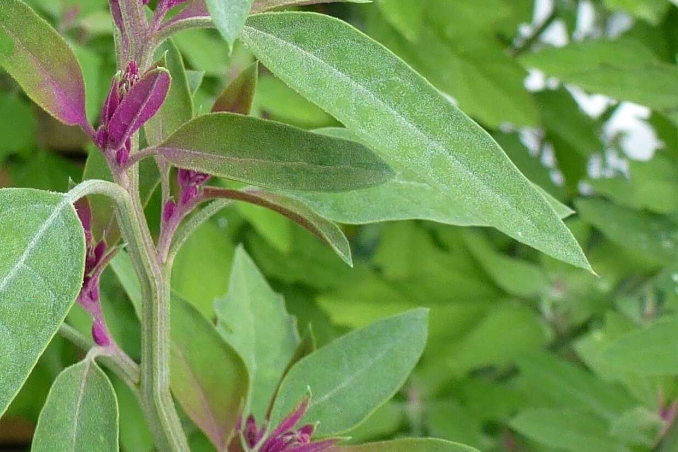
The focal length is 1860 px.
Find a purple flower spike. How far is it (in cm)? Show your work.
Pixel: (129, 110)
Edge pixels: (106, 157), (159, 66)
Span in the image = sqrt((159 - 106)**2 + (157 - 66)**2) = 105 px
True span ~ 1.7 cm
Distance = focal length * true span / span in the image = 1860 * 1.7 / 105 = 30.1 cm
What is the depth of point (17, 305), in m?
0.257
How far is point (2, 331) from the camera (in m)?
0.253
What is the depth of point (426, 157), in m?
0.265
